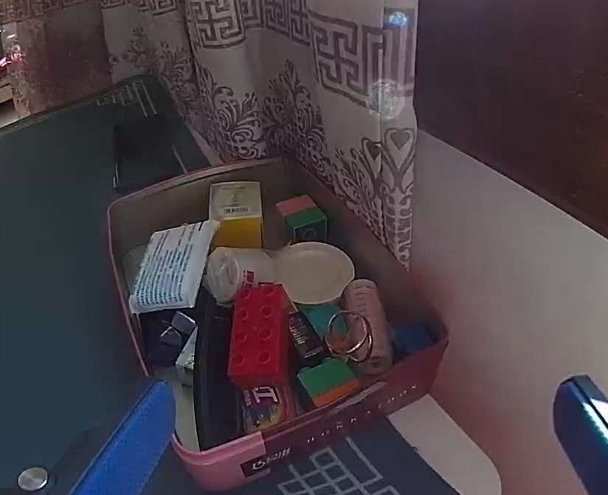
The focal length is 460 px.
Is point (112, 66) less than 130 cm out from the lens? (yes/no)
yes
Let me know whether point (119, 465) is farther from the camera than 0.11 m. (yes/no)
no
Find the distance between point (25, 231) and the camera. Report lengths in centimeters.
43.8 cm
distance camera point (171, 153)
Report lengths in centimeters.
52.4 cm
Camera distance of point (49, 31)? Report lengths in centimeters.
61.6 cm
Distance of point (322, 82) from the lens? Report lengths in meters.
0.269 m
